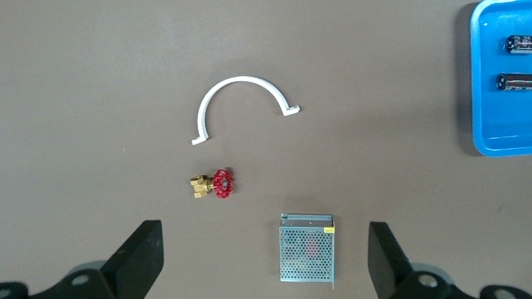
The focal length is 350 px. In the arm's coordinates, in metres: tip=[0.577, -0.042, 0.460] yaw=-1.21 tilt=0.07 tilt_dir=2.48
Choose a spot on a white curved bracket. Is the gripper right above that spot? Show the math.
White curved bracket: pixel (287, 109)
Going straight down, the gripper lands at: (296, 113)
Gap right in the picture ≈ -0.014 m
Gap up in the picture ≈ 0.005 m
Picture right, in the arm's axes = (cos(yaw), sin(yaw)) = (cos(-1.21), sin(-1.21)) = (0.353, -0.936)
Picture up, in the arm's axes = (-sin(yaw), cos(yaw)) = (0.936, 0.353)
Move = gap right × picture right + gap up × picture up = -0.014 × (0.353, -0.936) + 0.005 × (0.936, 0.353) = (0.000, 0.015) m
Target = tip + move = (0.577, -0.042) + (0.000, 0.015) = (0.577, -0.027) m
Distance to move = √(0.000² + 0.015²) = 0.015 m
Lined up (within 0.02 m)? 0.015 < 0.02, so yes
